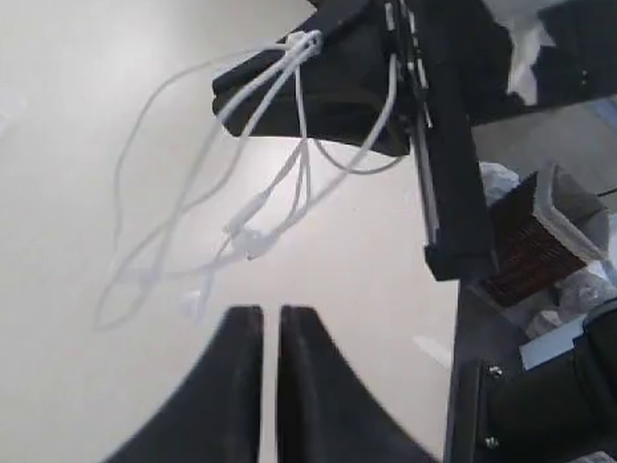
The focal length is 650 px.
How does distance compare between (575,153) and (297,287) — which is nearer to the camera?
(297,287)

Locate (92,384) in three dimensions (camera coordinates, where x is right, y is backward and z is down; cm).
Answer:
(-12.5, -38.1, 8.8)

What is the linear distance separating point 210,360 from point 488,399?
19.65 inches

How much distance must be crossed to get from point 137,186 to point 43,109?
87 mm

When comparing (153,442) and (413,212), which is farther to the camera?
(413,212)

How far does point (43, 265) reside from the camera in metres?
0.400

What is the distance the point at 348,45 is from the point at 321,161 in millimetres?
404

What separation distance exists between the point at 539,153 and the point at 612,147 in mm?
272

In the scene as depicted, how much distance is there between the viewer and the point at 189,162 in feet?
1.721

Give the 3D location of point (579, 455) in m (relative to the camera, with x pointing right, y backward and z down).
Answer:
(0.192, -0.496, 0.158)

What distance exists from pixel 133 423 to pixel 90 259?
0.354ft

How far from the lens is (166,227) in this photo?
47.4cm

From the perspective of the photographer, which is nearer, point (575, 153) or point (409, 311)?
point (409, 311)

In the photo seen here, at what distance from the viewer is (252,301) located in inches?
19.20

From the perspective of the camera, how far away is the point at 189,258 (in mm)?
474

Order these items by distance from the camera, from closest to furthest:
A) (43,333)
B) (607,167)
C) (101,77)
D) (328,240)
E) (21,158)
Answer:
(43,333)
(21,158)
(101,77)
(328,240)
(607,167)

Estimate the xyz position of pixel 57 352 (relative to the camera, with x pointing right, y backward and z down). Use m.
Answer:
(-0.145, -0.378, 0.069)

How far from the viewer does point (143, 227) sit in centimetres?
46.3

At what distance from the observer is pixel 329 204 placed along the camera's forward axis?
609 millimetres

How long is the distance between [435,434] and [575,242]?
1479 mm

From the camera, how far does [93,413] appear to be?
0.373 meters

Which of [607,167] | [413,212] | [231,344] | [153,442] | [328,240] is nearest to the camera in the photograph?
[153,442]

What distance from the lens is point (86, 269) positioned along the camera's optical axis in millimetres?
416
